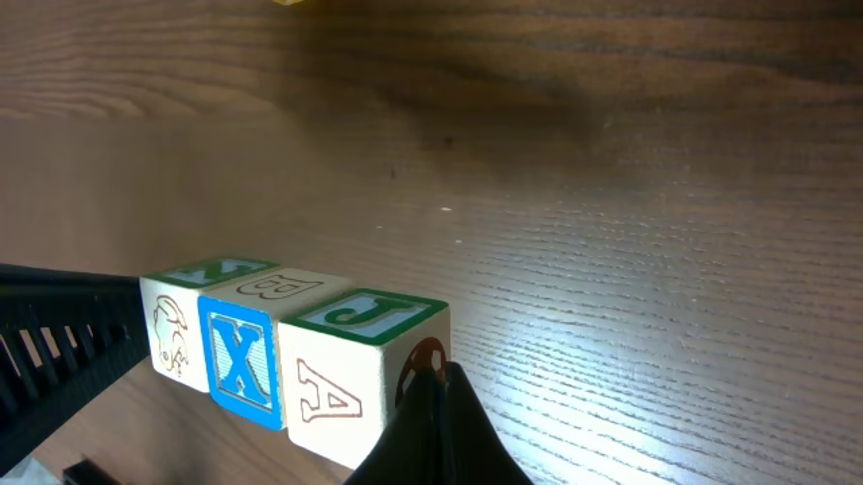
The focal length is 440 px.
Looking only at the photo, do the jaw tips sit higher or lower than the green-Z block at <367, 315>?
lower
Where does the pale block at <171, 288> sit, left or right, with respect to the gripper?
left
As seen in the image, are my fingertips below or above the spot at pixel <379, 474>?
above
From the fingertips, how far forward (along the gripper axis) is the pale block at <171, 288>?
about 1.1 in
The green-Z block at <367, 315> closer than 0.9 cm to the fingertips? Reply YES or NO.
NO
